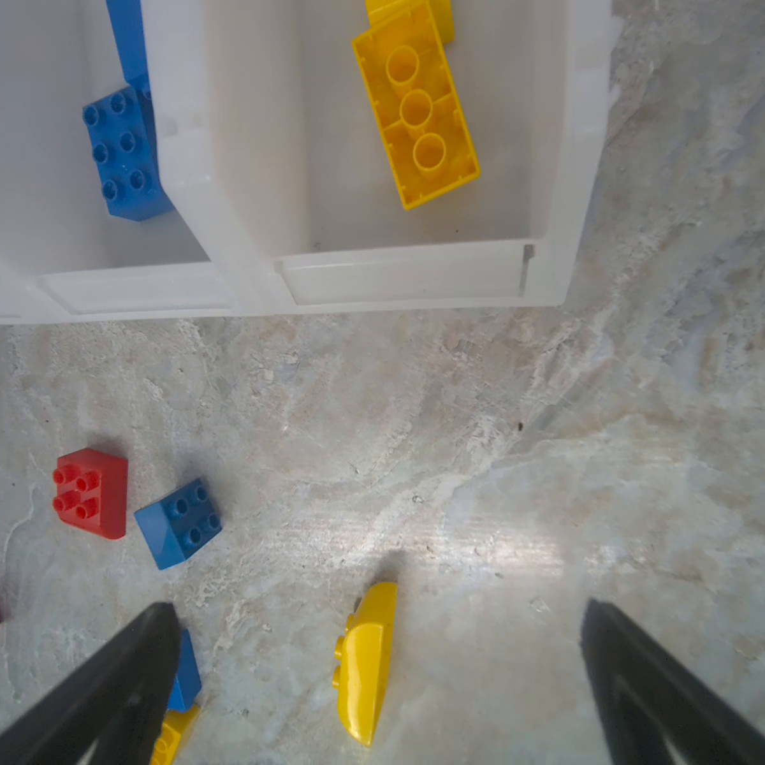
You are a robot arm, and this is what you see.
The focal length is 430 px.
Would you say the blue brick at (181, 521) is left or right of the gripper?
Left!
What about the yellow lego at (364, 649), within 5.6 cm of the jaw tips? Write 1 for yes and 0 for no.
0
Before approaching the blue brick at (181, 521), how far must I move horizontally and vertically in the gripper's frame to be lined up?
Left by 10.4 cm; down by 7.5 cm
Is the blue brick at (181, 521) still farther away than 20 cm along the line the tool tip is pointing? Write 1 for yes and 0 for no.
0
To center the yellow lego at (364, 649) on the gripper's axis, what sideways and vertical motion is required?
Left by 0.8 cm; down by 10.6 cm
